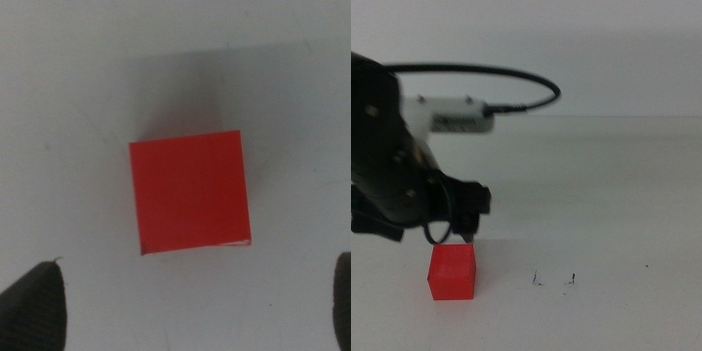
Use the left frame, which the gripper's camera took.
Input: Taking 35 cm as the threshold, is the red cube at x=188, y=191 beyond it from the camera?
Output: no
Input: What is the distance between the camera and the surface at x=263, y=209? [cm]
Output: The surface at x=263, y=209 sits about 24.0 cm away.
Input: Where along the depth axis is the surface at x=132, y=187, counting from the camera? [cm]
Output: Maybe 23.9 cm.
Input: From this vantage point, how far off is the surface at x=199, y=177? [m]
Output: It's about 0.187 m away.
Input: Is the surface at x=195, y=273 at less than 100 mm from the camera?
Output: no
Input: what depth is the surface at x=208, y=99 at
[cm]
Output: 23.6 cm or so.
